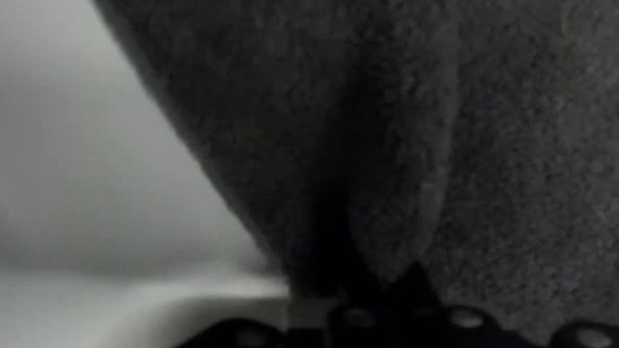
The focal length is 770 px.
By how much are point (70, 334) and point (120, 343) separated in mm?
11

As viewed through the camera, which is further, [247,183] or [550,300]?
[550,300]

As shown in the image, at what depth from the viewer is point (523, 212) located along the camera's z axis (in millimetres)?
183

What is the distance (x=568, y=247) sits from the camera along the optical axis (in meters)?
0.189

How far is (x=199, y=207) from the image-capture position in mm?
166

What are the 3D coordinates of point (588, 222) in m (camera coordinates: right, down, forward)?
(0.065, 0.012, 0.190)

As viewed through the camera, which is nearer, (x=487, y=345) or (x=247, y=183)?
(x=487, y=345)

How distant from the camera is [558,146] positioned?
185mm

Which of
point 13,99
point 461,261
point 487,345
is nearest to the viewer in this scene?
point 487,345

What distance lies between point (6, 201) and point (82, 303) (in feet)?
0.091

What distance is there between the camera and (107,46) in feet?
0.502

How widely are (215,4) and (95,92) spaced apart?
0.099ft

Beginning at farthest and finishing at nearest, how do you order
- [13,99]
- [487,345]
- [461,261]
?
1. [461,261]
2. [13,99]
3. [487,345]

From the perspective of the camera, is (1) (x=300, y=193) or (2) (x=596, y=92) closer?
(1) (x=300, y=193)

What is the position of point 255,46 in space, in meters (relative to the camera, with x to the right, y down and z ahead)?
(-0.011, -0.026, 0.157)

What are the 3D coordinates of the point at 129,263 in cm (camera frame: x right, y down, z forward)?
(-3.9, 2.0, 16.4)

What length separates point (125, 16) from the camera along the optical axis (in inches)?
5.82

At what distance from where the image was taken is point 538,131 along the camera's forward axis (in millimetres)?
182

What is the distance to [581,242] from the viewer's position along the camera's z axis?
0.625ft

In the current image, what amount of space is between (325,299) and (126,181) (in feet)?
0.159

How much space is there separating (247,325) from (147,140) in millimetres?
55

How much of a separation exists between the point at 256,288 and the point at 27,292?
0.166 ft

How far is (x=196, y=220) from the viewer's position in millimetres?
167
